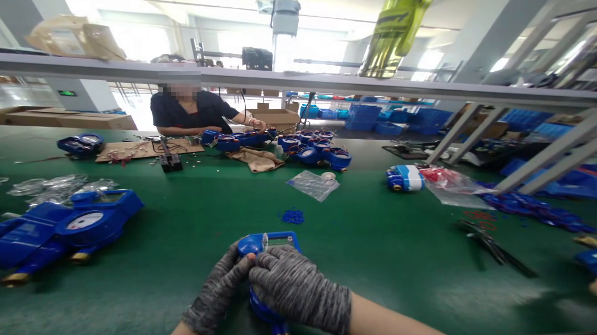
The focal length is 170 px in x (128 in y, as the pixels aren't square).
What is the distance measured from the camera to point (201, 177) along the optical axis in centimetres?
68.8

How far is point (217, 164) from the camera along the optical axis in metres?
0.795

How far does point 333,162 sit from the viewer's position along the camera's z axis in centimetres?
81.8

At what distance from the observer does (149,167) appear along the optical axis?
28.29 inches

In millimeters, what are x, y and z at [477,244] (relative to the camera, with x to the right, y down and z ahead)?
(506, 290, 561)

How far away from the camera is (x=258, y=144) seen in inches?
42.15

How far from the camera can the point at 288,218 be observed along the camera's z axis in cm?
51.1

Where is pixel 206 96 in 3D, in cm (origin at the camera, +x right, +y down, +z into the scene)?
(-61.3, -62.6, 107.5)

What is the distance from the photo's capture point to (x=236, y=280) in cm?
25.1

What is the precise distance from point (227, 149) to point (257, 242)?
0.717 m

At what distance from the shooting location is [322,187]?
2.178 ft

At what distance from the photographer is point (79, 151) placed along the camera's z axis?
2.368ft

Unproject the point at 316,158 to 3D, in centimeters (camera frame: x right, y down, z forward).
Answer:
(8.2, -5.6, 82.9)

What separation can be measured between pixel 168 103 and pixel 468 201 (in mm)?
1691
